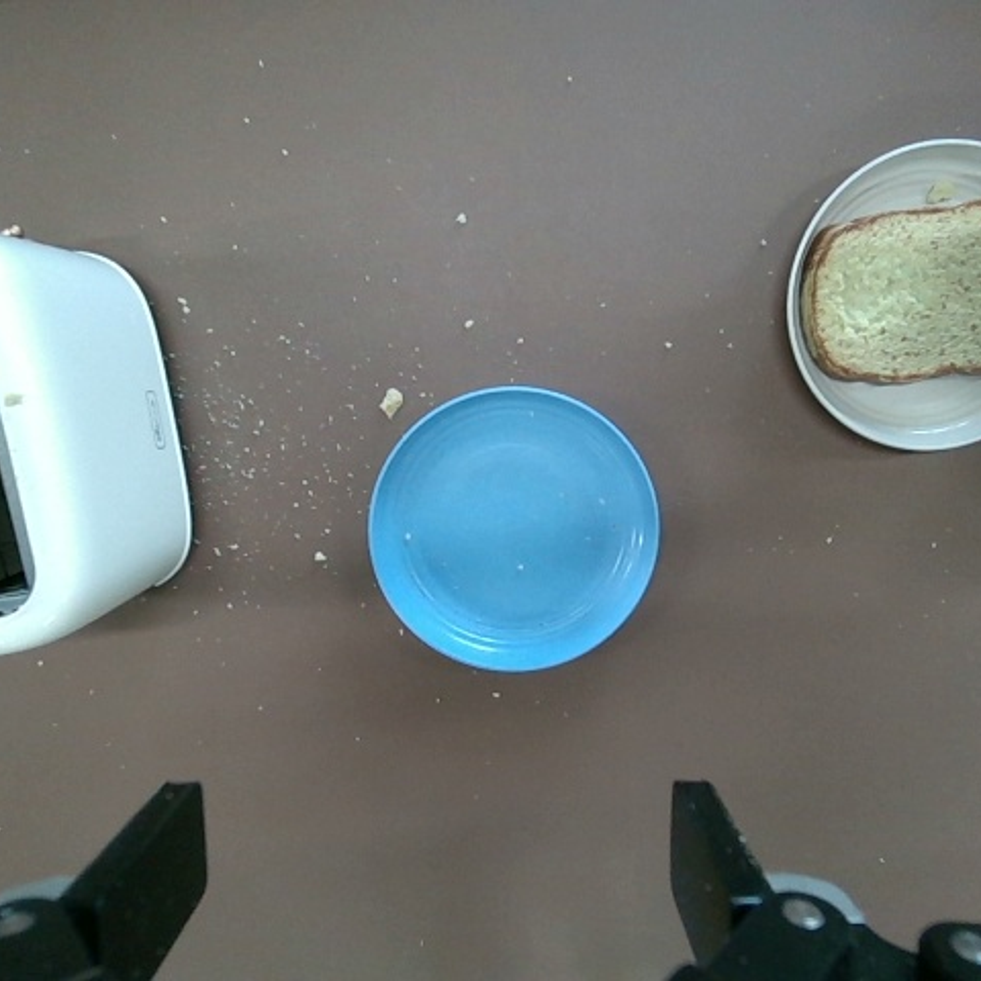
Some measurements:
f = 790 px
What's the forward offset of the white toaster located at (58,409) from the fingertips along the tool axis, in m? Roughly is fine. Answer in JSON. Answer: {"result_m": 0.25}
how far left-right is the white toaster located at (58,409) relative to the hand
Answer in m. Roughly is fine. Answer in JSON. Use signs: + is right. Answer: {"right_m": -0.21}
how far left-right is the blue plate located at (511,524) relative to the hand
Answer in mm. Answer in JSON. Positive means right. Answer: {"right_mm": 24}
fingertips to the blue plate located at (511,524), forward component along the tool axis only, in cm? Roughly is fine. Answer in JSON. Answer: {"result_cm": 40}
